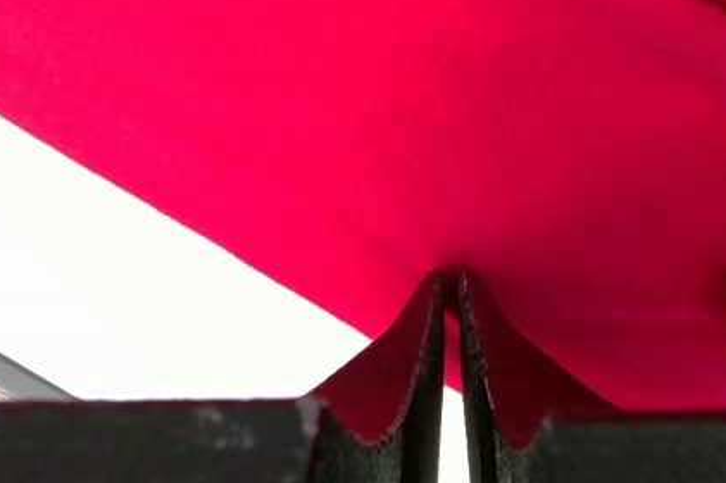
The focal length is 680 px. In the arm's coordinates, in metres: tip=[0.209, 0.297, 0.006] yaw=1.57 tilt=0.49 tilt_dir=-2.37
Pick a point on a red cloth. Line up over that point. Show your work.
Red cloth: pixel (632, 43)
Spot straight below the gripper: (454, 273)
Gap right in the image ≈ 0.032 m
Gap up in the image ≈ 0.057 m
Image right, in the arm's axes = (cos(yaw), sin(yaw)) = (cos(1.57), sin(1.57)) = (0.001, 1.000)
Image up, in the arm's axes = (-sin(yaw), cos(yaw)) = (-1.000, 0.001)
Move = gap right × image right + gap up × image up = 0.032 × (0.001, 1.000) + 0.057 × (-1.000, 0.001) = (-0.057, 0.032) m
Goal = tip + move = (0.209, 0.297) + (-0.057, 0.032) = (0.152, 0.329) m
Distance to move = √((-0.057)² + 0.032²) = 0.065 m
Lined up to begin with (within 0.02 m)? 0.065 ≥ 0.02, so no
